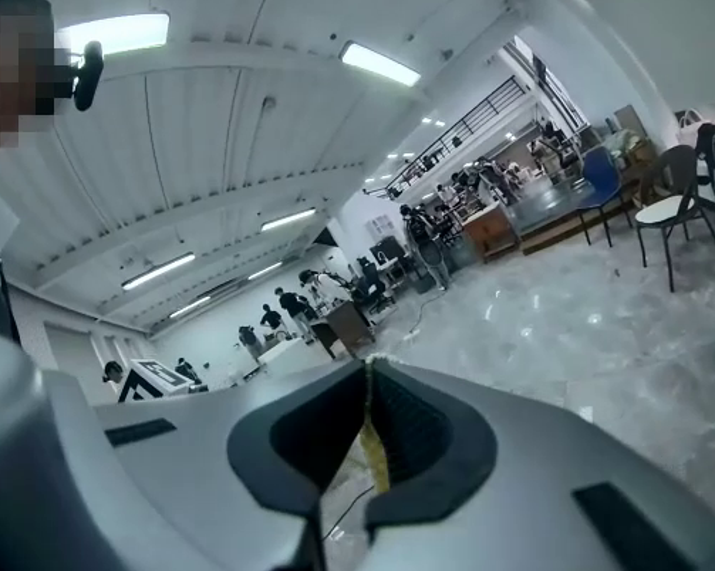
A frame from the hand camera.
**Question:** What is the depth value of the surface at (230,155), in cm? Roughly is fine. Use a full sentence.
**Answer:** The surface at (230,155) sits 202 centimetres from the camera.

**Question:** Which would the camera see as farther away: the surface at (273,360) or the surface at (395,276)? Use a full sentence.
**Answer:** Comparing the surface at (395,276) and the surface at (273,360), the more distant object is the surface at (395,276).

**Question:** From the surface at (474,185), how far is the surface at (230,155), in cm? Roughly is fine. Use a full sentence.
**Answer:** A straight line from the surface at (474,185) to the surface at (230,155) would be 408 centimetres long.

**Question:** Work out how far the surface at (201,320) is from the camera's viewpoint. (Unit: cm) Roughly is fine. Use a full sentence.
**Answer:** From where the picture was taken, the surface at (201,320) is about 467 centimetres away.

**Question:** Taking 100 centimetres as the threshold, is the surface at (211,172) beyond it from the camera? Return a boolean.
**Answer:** True

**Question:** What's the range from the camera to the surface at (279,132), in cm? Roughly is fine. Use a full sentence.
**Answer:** From the lens, the surface at (279,132) is about 212 centimetres away.

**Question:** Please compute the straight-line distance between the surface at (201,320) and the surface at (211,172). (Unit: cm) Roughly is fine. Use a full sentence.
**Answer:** distance from the surface at (201,320) to the surface at (211,172) is roughly 396 centimetres

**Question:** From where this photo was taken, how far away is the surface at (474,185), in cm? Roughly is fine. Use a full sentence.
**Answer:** The camera is separated from the surface at (474,185) by 356 centimetres.

